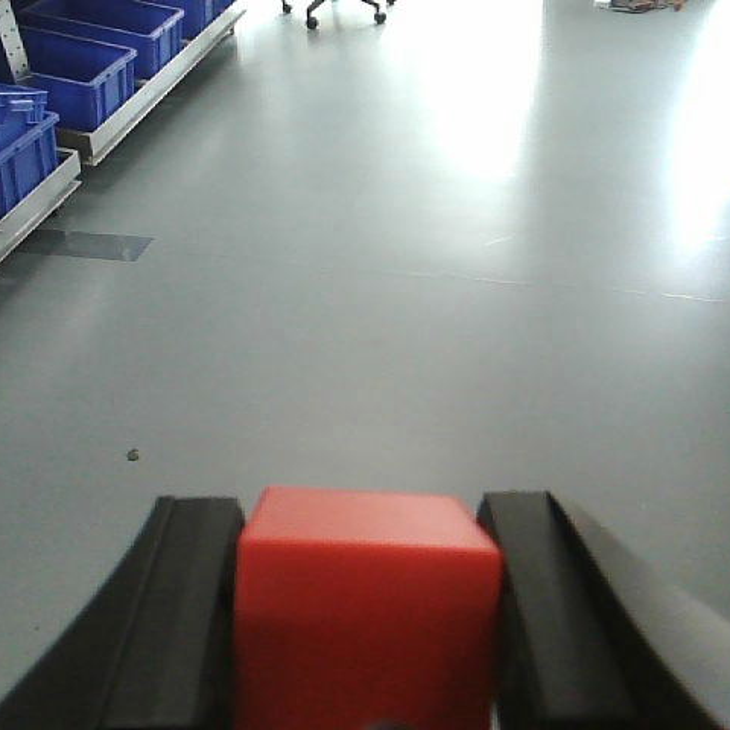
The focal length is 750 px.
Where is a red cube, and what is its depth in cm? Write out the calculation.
Position in the image: (368, 589)
Opposite edges: (237, 607), (495, 616)
Span in pixels = √((495 − 237)² + (616 − 607)²) = 258 px
Actual span ≈ 3.4 cm
Depth = focal length × actual span / span in pixels = 750 × 3.4 / 258 = 9.9 cm
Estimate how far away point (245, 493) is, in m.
1.460
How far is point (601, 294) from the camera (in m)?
1.922
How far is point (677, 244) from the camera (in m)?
2.094
